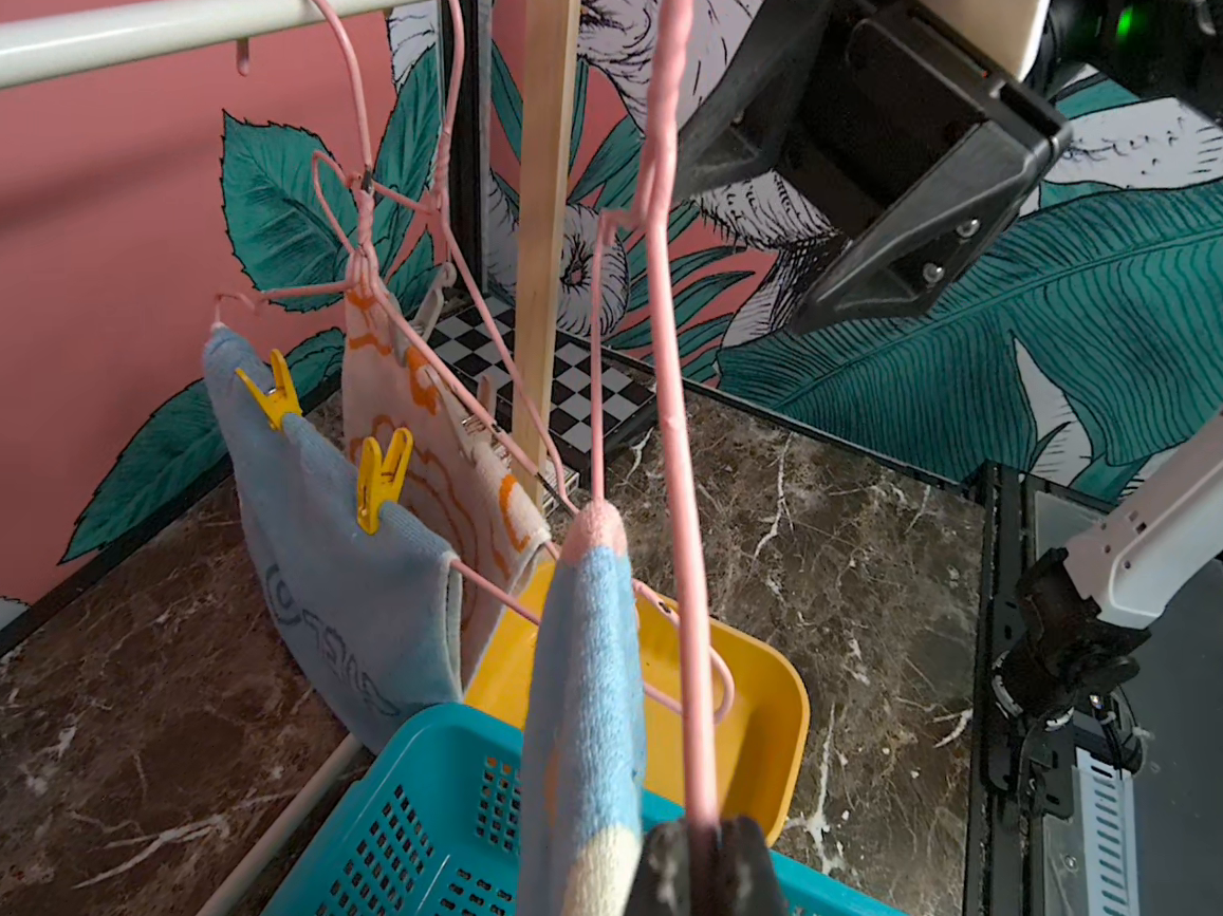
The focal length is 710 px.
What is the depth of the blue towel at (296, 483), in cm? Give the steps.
Real size: about 24.2 cm
Edge pixels: (207, 342), (435, 703)
Size in pixels = sqrt((435 - 207)^2 + (703 - 342)^2) = 427 px
Distance from the camera = focal length * real size / size in pixels = 710 * 24.2 / 427 = 40.2 cm
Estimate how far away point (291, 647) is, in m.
0.531
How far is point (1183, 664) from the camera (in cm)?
71.5
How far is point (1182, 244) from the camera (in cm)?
69.3
